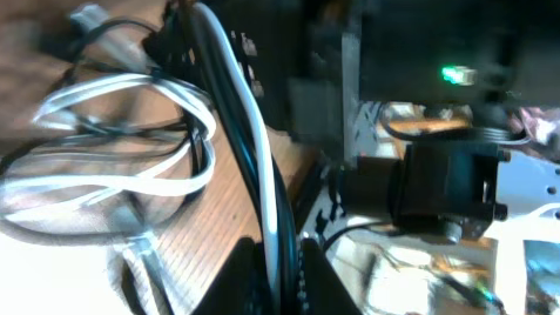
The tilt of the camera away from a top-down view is 53 degrees.
